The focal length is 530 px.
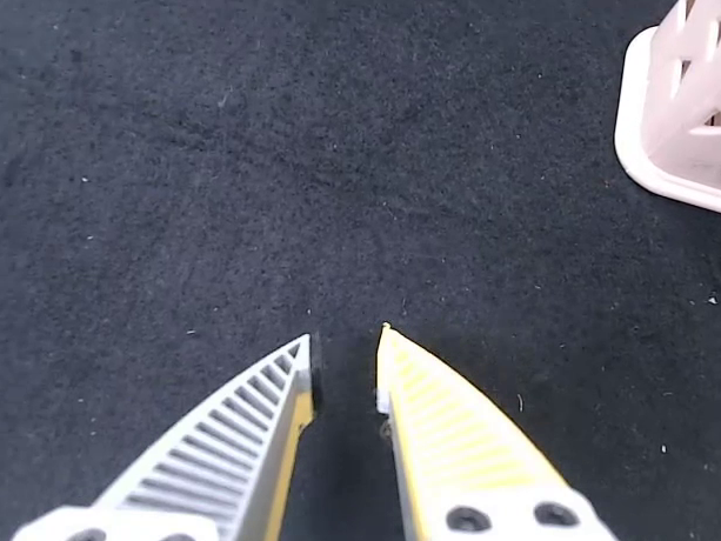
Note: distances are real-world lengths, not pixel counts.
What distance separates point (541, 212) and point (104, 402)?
0.454 ft

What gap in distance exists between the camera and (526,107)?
18.3 cm

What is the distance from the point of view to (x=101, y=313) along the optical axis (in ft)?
0.48

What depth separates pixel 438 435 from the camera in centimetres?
9.6

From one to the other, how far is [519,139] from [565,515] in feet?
0.43

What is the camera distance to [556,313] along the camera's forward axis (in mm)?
160

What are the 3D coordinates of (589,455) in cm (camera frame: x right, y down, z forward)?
(6.2, 5.0, 14.7)

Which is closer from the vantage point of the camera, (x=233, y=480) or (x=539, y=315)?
(x=233, y=480)

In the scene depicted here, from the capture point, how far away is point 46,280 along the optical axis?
14.8 cm

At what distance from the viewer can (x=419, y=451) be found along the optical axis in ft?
0.30

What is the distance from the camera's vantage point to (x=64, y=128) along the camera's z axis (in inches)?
6.42

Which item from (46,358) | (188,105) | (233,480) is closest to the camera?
(233,480)

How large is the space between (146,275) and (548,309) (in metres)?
0.12

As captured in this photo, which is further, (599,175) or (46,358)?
(599,175)

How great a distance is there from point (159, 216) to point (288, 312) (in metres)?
0.05

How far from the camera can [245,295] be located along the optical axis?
0.15 m

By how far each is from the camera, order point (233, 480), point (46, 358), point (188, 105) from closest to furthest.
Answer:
point (233, 480) < point (46, 358) < point (188, 105)

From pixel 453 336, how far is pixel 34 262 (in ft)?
0.39

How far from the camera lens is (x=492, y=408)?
0.10 metres

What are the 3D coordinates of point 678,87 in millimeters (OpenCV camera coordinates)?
(93, -54, 159)

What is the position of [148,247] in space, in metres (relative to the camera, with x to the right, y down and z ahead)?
(-0.061, -0.007, 0.154)

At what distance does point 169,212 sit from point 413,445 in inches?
4.05

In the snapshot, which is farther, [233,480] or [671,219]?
[671,219]
